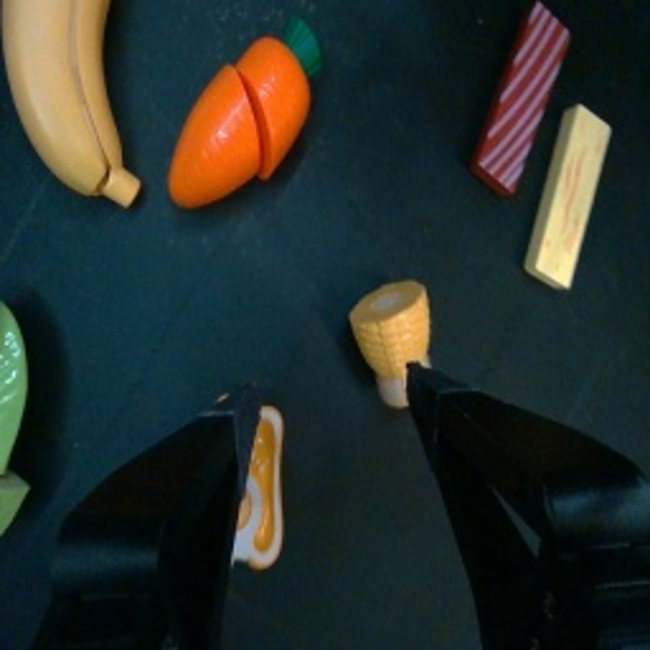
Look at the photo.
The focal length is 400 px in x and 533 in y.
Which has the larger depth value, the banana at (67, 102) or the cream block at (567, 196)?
The cream block is farther.
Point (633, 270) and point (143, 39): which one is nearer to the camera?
Closer: point (143, 39)
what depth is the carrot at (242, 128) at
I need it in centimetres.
Somewhere near 17.0 cm.
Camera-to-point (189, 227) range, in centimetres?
Estimated at 19.7 cm.
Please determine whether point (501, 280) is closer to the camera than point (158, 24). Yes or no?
No.
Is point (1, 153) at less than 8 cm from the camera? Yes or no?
No.
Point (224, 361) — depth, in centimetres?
The camera is 20.7 cm from point (224, 361).
